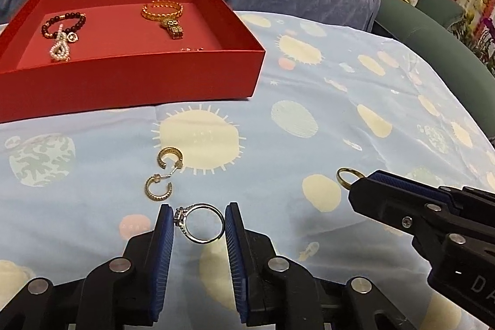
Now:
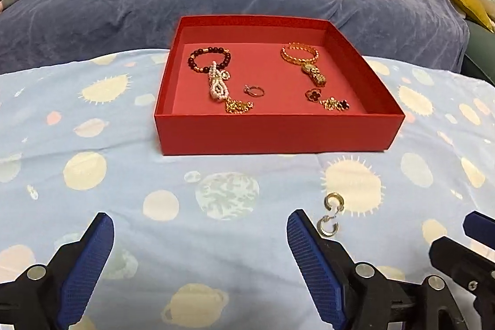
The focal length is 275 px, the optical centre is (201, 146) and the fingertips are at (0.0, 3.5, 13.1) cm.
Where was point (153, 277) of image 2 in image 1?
out of view
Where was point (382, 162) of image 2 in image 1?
[244, 111]
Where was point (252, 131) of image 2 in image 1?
[77, 83]
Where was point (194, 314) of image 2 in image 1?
[2, 295]
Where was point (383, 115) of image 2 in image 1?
[234, 50]
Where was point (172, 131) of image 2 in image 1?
out of view
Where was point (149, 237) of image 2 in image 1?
out of view
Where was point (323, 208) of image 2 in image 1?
[156, 167]
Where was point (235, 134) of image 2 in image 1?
[58, 89]
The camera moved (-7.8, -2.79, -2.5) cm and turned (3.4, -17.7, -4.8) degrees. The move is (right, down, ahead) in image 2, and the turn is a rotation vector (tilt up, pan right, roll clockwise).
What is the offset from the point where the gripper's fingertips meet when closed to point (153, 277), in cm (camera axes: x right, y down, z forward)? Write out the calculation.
Match in image 1: out of view, so can't triangulate
Depth by eye ≈ 17.7 cm
Right of the camera ≈ -3.5 cm
Down from the camera ≈ 9.3 cm
From the fingertips = (right, down, depth) - fingertips = (-3.5, 9.3, 17.7) - (0.0, 3.5, 13.1) = (-3.5, 5.8, 4.6) cm
Between the fingers? no
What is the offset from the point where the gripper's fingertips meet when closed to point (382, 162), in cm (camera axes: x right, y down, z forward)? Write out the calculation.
Match in image 1: (244, 111)
Lens distortion: too large to triangulate
Depth by eye ≈ 23.9 cm
Right of the camera ≈ 18.6 cm
Down from the camera ≈ 1.7 cm
From the fingertips = (right, down, depth) - fingertips = (18.6, 1.7, 23.9) - (0.0, 3.5, 13.1) = (18.6, -1.8, 10.8) cm
Between the fingers? no
